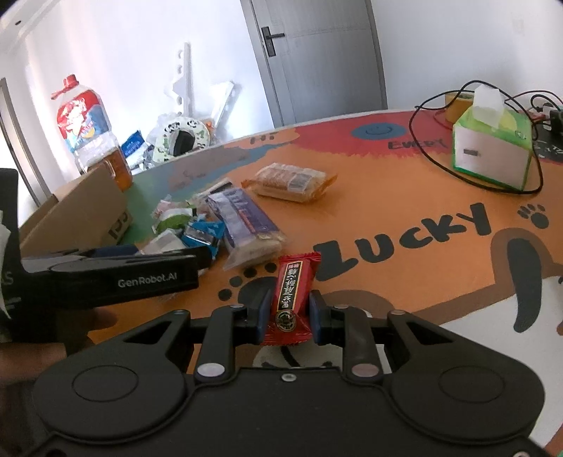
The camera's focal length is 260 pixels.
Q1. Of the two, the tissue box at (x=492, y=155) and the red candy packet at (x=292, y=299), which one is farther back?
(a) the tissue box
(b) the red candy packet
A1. a

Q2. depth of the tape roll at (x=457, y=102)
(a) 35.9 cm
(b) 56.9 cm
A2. a

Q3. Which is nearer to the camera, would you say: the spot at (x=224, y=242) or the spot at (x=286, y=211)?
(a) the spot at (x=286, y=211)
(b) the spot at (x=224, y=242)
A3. b

